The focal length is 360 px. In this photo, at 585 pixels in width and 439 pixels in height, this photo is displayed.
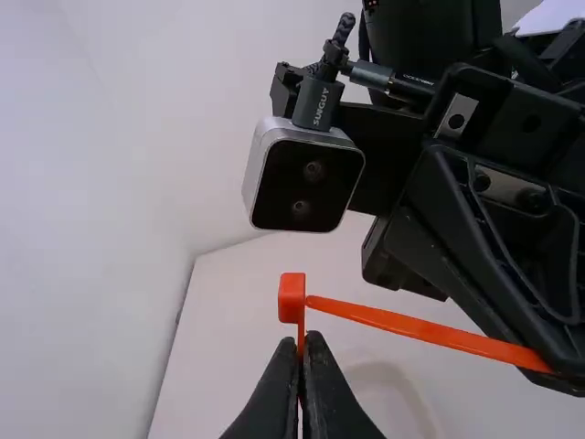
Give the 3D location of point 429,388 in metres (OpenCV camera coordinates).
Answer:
(0.169, 0.217, 0.465)

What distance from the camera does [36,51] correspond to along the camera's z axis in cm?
61.3

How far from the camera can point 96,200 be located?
25.20 inches

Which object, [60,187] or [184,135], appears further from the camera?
[184,135]

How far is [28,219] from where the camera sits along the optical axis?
1.565ft

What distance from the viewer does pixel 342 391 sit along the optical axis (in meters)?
0.063

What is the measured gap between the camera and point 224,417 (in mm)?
518

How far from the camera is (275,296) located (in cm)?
73.2

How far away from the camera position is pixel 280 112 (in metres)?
0.149

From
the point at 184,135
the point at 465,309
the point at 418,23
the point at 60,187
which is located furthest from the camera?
the point at 184,135

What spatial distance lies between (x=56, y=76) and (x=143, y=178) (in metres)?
0.271

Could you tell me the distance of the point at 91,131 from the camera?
0.701 meters

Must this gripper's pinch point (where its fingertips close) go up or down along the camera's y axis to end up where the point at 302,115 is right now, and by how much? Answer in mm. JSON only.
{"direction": "up", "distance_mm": 75}

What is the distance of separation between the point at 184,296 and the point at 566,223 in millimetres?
838

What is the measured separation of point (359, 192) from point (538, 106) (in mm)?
76

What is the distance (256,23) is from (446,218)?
2.551 ft

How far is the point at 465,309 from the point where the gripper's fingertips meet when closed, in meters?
0.051

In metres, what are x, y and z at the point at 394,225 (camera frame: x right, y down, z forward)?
(0.038, 0.001, 0.145)

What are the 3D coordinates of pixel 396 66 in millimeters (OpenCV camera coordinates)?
(54, -89, 201)

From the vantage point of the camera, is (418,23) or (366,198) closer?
(366,198)

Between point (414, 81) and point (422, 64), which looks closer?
point (414, 81)

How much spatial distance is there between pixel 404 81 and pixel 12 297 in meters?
0.486

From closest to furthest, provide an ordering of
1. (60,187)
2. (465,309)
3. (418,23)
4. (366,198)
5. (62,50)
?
(465,309)
(366,198)
(418,23)
(60,187)
(62,50)

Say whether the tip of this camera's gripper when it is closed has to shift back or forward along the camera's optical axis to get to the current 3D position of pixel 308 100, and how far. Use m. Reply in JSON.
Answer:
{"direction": "forward", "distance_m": 0.039}

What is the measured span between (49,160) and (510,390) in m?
0.727

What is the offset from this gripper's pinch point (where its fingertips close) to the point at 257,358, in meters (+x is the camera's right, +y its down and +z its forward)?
(-0.073, 0.193, 0.505)

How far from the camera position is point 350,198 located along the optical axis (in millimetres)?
151
